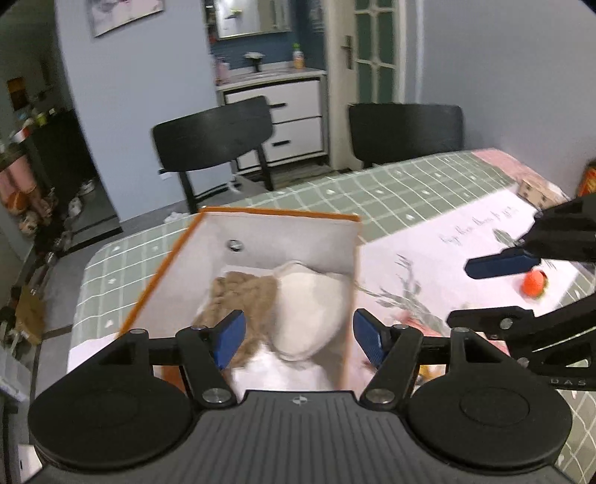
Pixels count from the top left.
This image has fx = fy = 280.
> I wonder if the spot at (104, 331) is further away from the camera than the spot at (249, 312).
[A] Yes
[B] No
[A] Yes
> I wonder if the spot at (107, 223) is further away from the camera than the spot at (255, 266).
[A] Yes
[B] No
[A] Yes
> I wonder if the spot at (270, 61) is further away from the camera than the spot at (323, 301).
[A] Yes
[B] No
[A] Yes
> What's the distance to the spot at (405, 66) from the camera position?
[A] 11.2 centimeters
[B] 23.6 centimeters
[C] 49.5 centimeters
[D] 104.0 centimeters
[D] 104.0 centimeters
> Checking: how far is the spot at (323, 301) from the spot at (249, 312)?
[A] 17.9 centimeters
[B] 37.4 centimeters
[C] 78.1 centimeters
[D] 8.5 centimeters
[D] 8.5 centimeters
